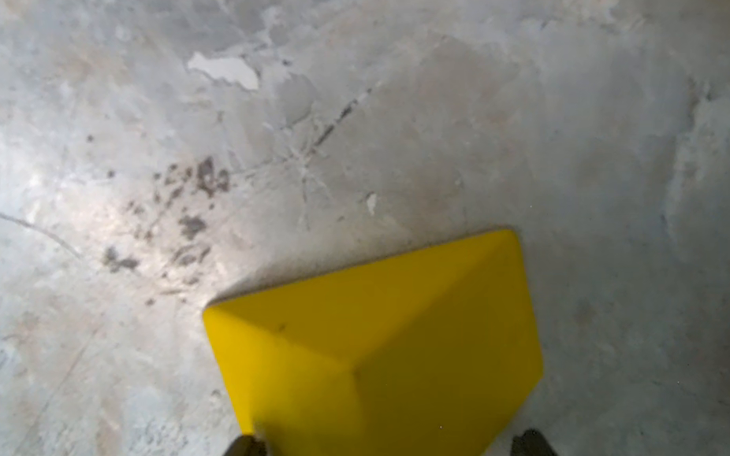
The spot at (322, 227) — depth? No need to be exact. 9 centimetres
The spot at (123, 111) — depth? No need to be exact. 9 centimetres
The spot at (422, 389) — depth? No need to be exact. 8 centimetres
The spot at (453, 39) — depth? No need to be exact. 8 centimetres
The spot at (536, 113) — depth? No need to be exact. 9 centimetres
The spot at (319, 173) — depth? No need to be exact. 9 centimetres
